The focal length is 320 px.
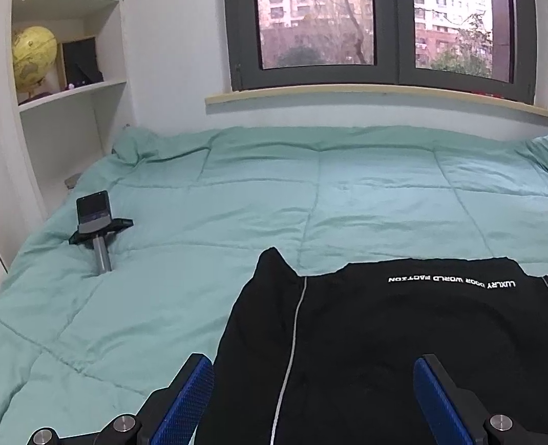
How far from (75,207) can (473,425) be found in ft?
3.105

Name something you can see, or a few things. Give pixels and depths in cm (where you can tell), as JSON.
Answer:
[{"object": "bookshelf", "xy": [67, 19]}, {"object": "small phone stand", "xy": [98, 224], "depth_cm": 63.0}, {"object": "folded black garment", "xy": [365, 375], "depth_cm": 28.8}, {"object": "mint-green quilt", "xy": [374, 199], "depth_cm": 72.6}, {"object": "window", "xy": [378, 4]}]

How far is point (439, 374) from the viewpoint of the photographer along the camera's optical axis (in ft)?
0.288

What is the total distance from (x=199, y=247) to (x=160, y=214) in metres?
0.214

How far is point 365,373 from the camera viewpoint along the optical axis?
0.291m

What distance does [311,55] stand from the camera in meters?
1.079

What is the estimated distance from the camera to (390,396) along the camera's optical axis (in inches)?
10.09

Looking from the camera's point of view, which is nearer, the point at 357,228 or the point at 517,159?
the point at 357,228

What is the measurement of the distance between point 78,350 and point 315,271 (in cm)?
40.6

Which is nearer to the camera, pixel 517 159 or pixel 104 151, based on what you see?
pixel 517 159

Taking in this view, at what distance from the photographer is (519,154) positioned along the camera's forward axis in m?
0.872

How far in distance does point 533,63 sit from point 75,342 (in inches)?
66.23

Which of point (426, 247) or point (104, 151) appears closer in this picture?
point (426, 247)

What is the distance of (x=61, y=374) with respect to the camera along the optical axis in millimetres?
343

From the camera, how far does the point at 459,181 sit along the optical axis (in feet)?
2.596

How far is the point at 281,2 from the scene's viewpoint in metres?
0.993

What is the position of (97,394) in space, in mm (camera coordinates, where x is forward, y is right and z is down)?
(316, -237, 205)

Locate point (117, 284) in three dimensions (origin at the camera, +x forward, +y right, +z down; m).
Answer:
(0.525, -0.291, 0.103)
